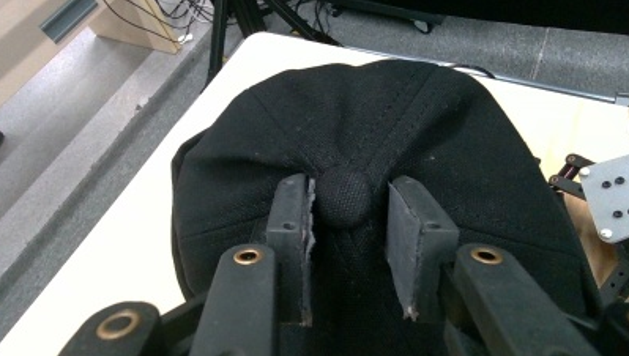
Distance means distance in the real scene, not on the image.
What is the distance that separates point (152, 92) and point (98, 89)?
0.29 meters

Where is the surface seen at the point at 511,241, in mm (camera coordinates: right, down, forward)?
(58, 19, 100)

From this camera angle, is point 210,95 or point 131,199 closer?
point 131,199

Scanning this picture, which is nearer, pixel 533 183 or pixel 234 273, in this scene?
pixel 234 273

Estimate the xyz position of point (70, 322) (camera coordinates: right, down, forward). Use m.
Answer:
(-0.277, 0.163, 0.380)

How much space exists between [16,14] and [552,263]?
1436 mm

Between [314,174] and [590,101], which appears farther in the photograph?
[590,101]

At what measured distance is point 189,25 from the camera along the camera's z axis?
5.301 ft

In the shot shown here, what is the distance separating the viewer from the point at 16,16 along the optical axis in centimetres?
102.9

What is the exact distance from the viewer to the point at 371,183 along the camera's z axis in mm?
97

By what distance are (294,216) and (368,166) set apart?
0.03 m

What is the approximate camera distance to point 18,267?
3.766ft

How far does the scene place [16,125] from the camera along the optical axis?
150.1cm

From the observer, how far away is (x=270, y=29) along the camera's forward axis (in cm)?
154.1

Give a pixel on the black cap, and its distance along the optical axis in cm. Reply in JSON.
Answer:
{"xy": [420, 136], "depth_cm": 10.5}

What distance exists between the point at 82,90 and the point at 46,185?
0.49 m

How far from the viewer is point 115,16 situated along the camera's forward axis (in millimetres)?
1495

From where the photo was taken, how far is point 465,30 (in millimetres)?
1300
